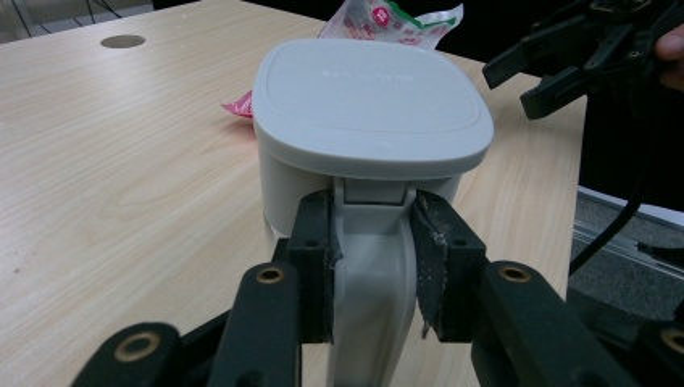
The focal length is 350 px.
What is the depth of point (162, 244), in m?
0.203
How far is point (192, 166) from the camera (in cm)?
25.9
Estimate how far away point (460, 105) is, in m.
0.098
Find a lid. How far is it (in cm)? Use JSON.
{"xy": [371, 112], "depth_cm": 9.3}
